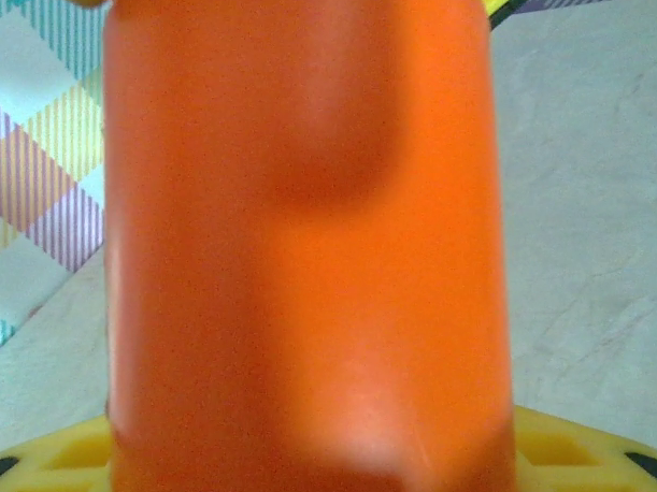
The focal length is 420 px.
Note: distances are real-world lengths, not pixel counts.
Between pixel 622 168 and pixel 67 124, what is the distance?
22.92 inches

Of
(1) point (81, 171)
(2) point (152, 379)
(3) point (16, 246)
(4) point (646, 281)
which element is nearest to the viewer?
(2) point (152, 379)

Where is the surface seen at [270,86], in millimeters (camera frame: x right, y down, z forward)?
(-6, -18, 46)

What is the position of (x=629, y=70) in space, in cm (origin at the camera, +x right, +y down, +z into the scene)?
(28.5, -16.7, 40.7)

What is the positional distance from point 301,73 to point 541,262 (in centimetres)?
30.1

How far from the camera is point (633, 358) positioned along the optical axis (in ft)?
0.79

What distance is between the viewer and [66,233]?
0.53 meters

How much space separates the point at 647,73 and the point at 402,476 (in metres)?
0.48

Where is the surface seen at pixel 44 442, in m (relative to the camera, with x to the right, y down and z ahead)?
(-0.045, 0.031, 0.064)

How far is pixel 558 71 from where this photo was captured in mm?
446

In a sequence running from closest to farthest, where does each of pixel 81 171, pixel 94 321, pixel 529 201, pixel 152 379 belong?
pixel 152 379, pixel 529 201, pixel 94 321, pixel 81 171

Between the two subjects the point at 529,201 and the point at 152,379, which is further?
the point at 529,201

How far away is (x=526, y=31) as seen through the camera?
52.4 cm

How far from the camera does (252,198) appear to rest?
0.05m

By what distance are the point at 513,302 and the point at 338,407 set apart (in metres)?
0.28

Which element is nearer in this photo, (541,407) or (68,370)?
(541,407)

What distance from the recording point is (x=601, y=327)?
258 millimetres

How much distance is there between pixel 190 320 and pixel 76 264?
1.921 ft

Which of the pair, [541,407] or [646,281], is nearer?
[541,407]

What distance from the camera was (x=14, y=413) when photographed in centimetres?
39.8

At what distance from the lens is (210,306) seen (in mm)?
47

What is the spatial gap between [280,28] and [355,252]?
0.03 meters

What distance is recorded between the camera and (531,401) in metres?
0.24
